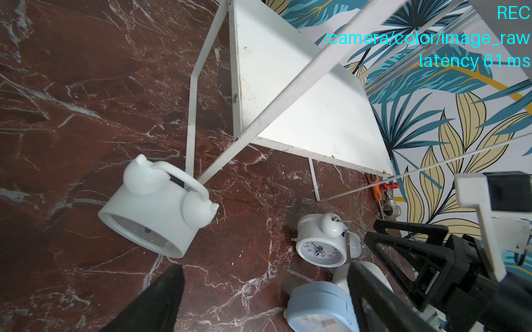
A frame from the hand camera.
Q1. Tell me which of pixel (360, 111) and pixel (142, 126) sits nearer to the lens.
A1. pixel (142, 126)

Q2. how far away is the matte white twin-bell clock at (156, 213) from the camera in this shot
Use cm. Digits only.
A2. 15.7

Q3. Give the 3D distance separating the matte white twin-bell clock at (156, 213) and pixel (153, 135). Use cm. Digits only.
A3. 14.8

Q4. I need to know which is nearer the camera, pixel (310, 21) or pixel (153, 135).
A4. pixel (153, 135)

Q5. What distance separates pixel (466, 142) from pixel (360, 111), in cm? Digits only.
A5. 50.5

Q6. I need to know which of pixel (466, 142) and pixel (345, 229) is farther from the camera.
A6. pixel (466, 142)

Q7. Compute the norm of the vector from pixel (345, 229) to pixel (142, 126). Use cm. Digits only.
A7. 33.2

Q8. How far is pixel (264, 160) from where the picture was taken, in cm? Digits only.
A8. 37.3

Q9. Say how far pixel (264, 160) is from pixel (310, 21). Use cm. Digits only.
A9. 45.9

